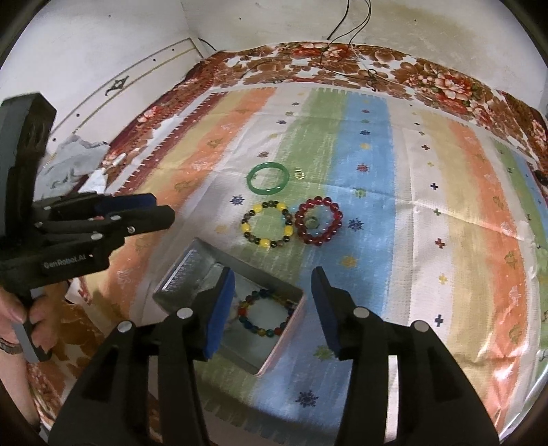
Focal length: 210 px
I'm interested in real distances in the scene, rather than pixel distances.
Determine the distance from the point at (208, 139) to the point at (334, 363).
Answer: 0.506 meters
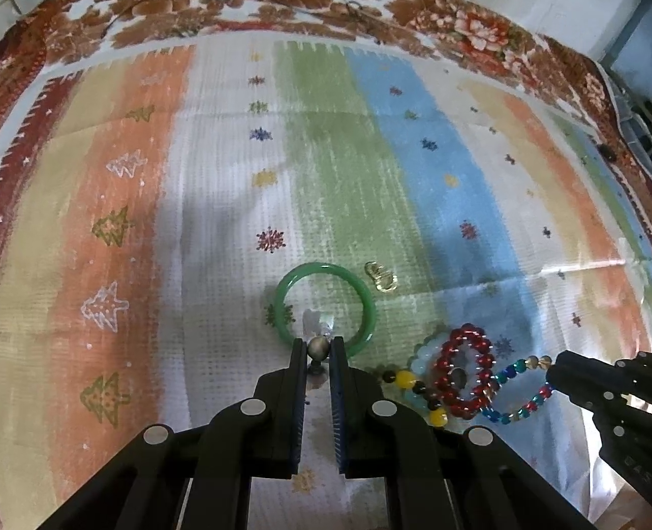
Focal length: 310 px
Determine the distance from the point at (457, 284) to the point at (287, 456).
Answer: 0.230 meters
